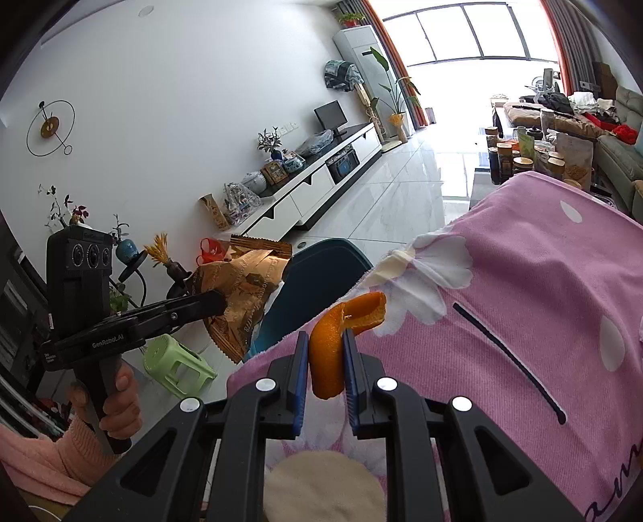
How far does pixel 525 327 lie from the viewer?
0.409 ft

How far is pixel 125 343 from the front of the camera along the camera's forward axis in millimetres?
128

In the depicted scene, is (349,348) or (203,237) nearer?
(349,348)

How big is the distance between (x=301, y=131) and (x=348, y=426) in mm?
2582

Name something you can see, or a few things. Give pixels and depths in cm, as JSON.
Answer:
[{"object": "pink flowered cloth", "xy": [522, 281], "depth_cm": 14.1}, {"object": "green stool", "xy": [176, 361], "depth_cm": 105.1}, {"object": "curled orange peel", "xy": [333, 337], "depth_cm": 11.9}, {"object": "white cabinet", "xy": [321, 185], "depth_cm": 198.3}]

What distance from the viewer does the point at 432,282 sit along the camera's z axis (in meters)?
0.184

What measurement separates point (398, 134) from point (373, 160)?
69.5cm

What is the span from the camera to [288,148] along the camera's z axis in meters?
2.104

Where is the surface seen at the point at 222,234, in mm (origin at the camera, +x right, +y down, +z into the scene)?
(-735, -314, 1670)

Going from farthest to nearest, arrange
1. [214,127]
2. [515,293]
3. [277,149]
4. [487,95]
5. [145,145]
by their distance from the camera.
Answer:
[487,95] → [277,149] → [214,127] → [145,145] → [515,293]

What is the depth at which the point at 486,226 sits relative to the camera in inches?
7.32

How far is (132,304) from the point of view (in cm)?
115.7

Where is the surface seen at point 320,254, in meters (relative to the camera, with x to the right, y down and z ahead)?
(-0.005, -0.038, 0.399)

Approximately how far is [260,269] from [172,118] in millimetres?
1962

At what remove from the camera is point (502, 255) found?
15.8 cm

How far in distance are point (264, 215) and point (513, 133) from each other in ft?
5.712

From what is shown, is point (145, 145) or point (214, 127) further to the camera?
point (214, 127)

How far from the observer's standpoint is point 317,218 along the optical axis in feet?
6.670
